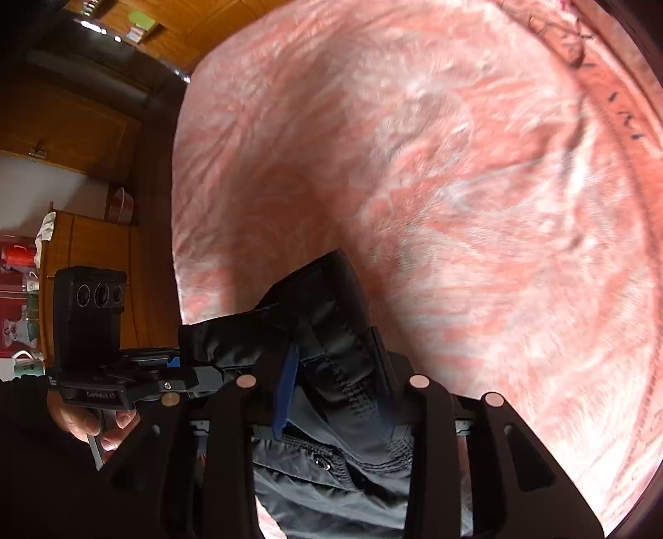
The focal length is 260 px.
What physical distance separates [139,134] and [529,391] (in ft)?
9.37

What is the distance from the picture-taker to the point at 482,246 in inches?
6.91

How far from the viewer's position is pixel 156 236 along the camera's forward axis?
4.131 ft

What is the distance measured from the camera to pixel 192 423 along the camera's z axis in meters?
0.06

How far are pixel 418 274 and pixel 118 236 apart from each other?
5.706 feet

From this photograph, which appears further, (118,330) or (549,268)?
(118,330)

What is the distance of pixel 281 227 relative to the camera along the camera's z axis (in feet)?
0.82

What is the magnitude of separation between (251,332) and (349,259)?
10.3 cm

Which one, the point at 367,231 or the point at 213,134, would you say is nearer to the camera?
the point at 367,231

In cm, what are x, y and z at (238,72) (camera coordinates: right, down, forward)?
(-16.6, -35.0, 32.3)

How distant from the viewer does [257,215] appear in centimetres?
26.4

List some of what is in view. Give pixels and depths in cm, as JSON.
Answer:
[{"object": "snap stud", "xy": [321, 461], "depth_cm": 14.7}]

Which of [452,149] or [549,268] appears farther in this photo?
[452,149]

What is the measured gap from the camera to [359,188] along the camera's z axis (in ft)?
0.72

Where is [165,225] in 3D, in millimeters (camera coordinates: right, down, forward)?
(-963, -262, 1230)

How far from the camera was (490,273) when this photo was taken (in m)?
0.17

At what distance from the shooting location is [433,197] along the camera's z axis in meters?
0.19

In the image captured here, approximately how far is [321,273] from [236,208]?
0.18 m
